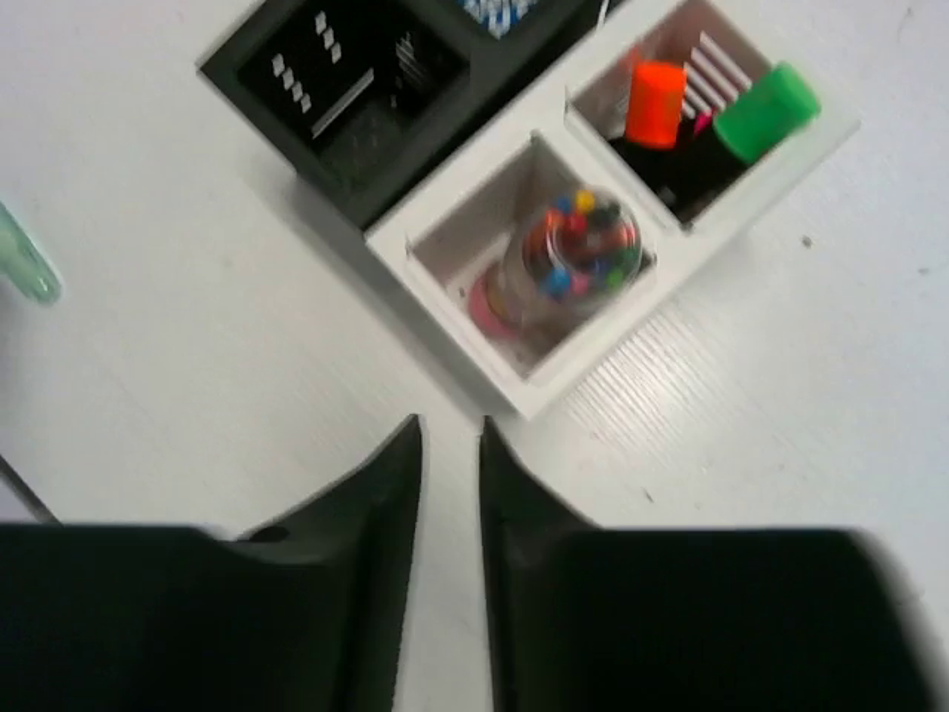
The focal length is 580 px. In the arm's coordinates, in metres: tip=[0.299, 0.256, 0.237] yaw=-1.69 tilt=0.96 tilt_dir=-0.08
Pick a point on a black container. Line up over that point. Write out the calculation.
Black container: pixel (364, 89)
Going straight down, the gripper lands at: (485, 416)
Error right in the image ≈ -0.073 m
Error up in the image ≈ 0.199 m
Image right, in the arm's axes = (cos(yaw), sin(yaw)) = (cos(-1.69), sin(-1.69)) = (-0.119, -0.993)
Image up, in the arm's axes = (-sin(yaw), cos(yaw)) = (0.993, -0.119)
Move = error right × image right + error up × image up = -0.073 × (-0.119, -0.993) + 0.199 × (0.993, -0.119) = (0.206, 0.049) m
Target = tip + move = (0.299, 0.256) + (0.206, 0.049) = (0.505, 0.305) m
Distance to move = √(0.206² + 0.049²) = 0.212 m
Lined up before moving (within 0.02 m)? 0.212 ≥ 0.02, so no
